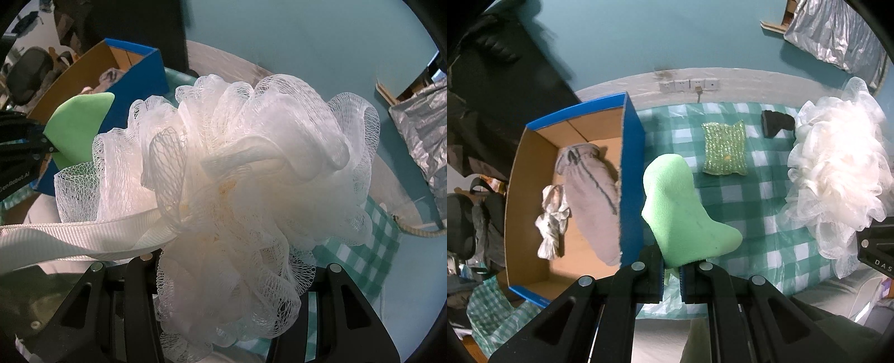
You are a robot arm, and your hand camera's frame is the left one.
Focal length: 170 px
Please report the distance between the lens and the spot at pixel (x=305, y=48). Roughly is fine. 48 centimetres
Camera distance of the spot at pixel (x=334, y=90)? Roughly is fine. 56 centimetres
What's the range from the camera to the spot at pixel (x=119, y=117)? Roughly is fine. 23 centimetres
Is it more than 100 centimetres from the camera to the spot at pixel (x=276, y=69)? no
